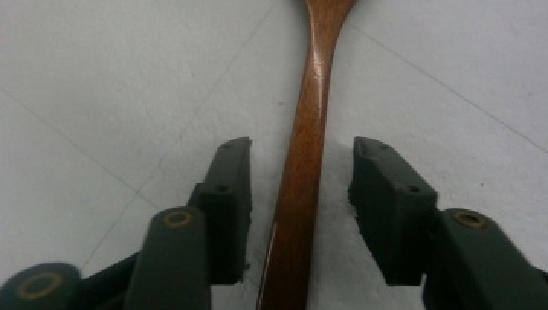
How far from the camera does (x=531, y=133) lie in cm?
11.3

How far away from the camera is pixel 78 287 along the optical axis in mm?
54

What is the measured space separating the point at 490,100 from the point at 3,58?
177 millimetres

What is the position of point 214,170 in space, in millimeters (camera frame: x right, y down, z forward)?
(-14, 4, 78)

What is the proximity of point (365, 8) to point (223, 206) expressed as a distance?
0.090 meters

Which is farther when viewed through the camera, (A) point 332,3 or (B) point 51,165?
(B) point 51,165

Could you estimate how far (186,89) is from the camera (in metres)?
0.119

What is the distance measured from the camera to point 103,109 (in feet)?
0.393

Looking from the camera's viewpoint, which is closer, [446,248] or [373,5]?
[446,248]

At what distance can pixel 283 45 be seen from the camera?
11.8 centimetres

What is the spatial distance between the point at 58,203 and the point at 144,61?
6.0 centimetres

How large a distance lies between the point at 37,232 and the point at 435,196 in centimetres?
13.0

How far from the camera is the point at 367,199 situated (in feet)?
0.276

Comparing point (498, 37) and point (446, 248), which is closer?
point (446, 248)

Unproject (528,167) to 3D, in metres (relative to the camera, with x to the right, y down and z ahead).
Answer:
(0.087, 0.004, 0.113)

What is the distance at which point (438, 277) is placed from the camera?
0.066m

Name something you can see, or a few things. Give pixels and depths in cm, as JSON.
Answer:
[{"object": "spoon", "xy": [309, 116], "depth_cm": 9.3}]

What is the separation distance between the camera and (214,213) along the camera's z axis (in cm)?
7.1
